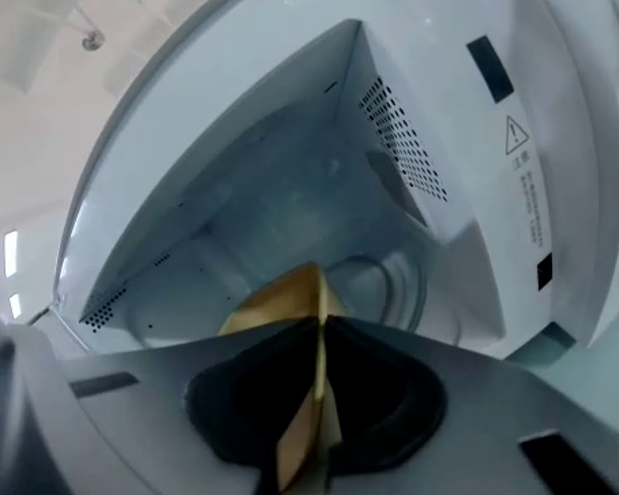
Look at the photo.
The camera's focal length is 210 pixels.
(1) Ranking the spot at pixel (404, 188) and the container seen at (273, 304) by distance from the camera, which comes out farther?
Solution: the container seen at (273, 304)
(2) What's the camera's distance to the spot at pixel (443, 116), in centimetres? A rough figure will do.
Solution: It's roughly 5 cm from the lens.
(3) Estimate depth: the spot at pixel (150, 273). Give it in centimetres. A rough figure will do.
Solution: It's about 23 cm away.
(4) How far is the spot at pixel (404, 188) to the container seen at (273, 304), in centimetres? A rough figure will do.
Solution: Somewhere around 15 cm.
